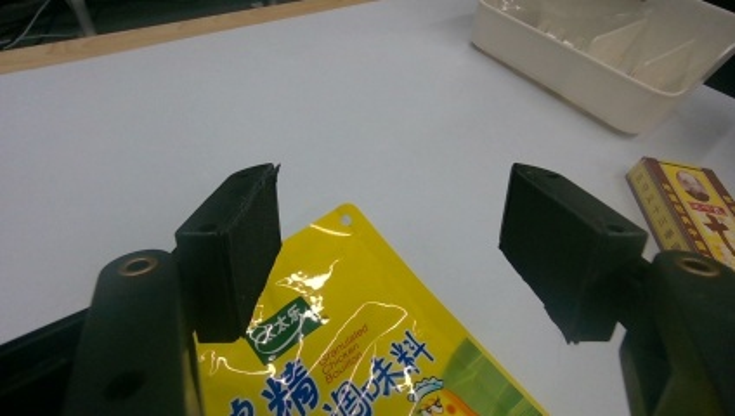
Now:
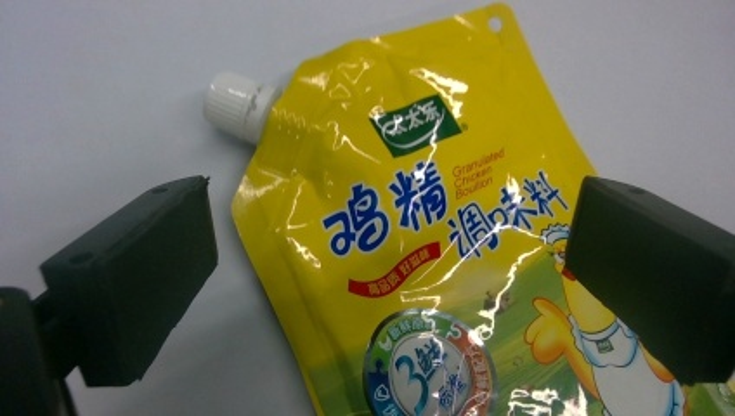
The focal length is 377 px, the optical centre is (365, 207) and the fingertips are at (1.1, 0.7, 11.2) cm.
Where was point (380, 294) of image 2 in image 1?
out of view
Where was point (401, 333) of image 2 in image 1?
out of view
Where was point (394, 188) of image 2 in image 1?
[266, 393]
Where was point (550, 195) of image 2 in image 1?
[417, 351]
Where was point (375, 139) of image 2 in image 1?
[248, 353]
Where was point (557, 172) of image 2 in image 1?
[422, 327]
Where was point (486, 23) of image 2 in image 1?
[338, 221]
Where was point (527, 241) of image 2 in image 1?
[399, 405]
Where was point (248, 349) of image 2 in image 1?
out of view
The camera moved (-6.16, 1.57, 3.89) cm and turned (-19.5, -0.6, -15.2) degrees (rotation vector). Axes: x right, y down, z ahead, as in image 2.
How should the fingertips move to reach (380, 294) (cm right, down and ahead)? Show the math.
Same point in image 1: out of view, so can't triangulate
Depth ≈ 12.4 cm
Right of the camera = (x - centre x) * depth / focal length = (380 - 365) * 12.4 / 377 = 0.5 cm
Down from the camera = (y - centre y) * depth / focal length = (294 - 207) * 12.4 / 377 = 2.9 cm
Offset = (right, down, depth) - fingertips = (0.5, 2.9, 12.4) - (1.1, 0.7, 11.2) = (-0.6, 2.2, 1.2) cm
Between the fingers? no
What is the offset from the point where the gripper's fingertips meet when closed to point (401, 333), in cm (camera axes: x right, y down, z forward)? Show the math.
Same point in image 1: out of view, so can't triangulate
Depth ≈ 12.0 cm
Right of the camera = (x - centre x) * depth / focal length = (401 - 365) * 12.0 / 377 = 1.1 cm
Down from the camera = (y - centre y) * depth / focal length = (333 - 207) * 12.0 / 377 = 4.0 cm
Offset = (right, down, depth) - fingertips = (1.1, 4.0, 12.0) - (1.1, 0.7, 11.2) = (0.0, 3.3, 0.8) cm
Between the fingers? no
